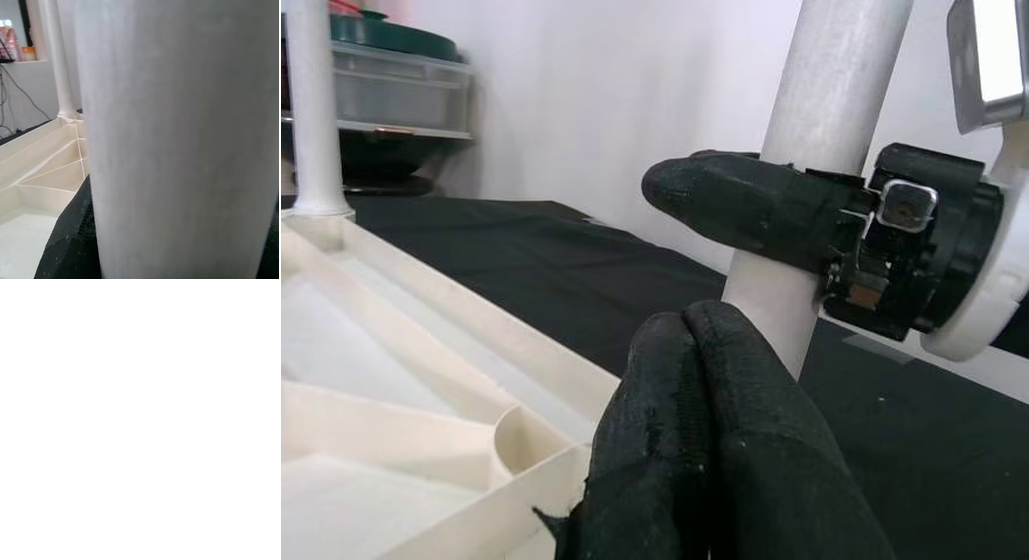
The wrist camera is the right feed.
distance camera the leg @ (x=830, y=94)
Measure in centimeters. 15.5 centimeters
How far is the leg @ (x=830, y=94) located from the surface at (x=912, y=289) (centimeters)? 6.9 centimeters
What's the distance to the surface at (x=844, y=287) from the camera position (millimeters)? 152 millimeters
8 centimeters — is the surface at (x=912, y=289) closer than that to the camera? no
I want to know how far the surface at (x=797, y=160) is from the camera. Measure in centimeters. 16.2 centimeters
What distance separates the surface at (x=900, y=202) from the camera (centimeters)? 13.9 centimeters
